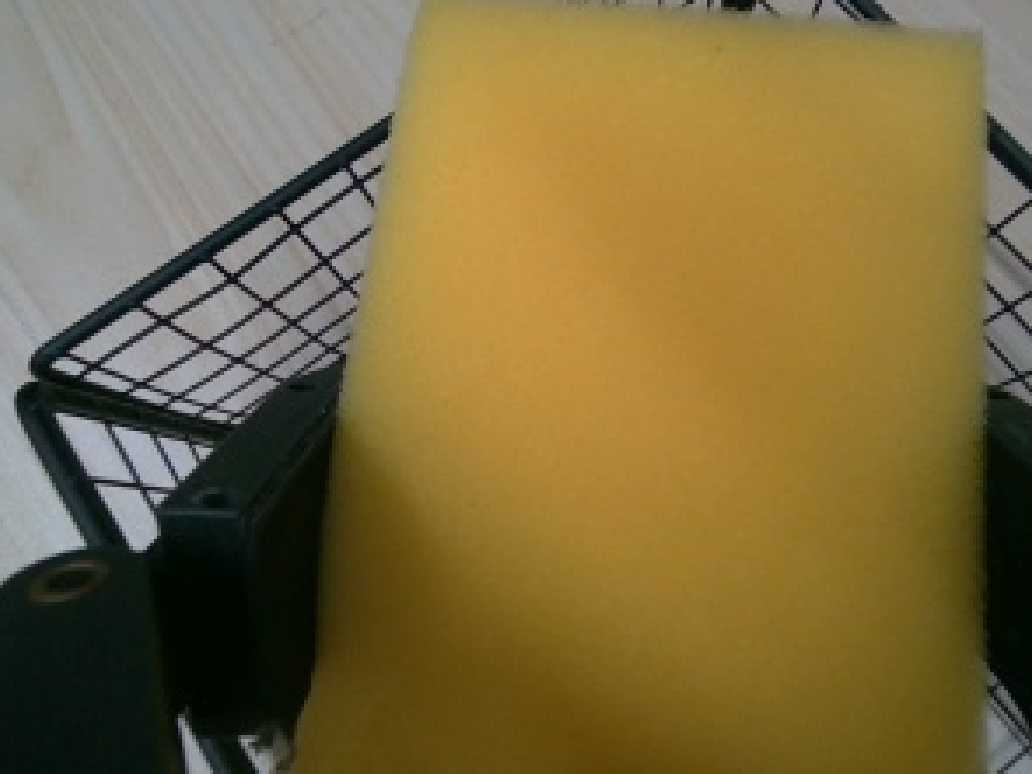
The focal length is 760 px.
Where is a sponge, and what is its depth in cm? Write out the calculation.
Location: (659, 408)
Edges: (343, 383), (980, 387)
Size in the image = √((980 - 343)² + (387 - 383)²) = 637 px
Actual size ≈ 6.8 cm
Depth = focal length × actual size / size in the image = 760 × 6.8 / 637 = 8.1 cm
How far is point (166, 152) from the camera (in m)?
0.210
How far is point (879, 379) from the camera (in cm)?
7.9
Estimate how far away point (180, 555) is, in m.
0.064
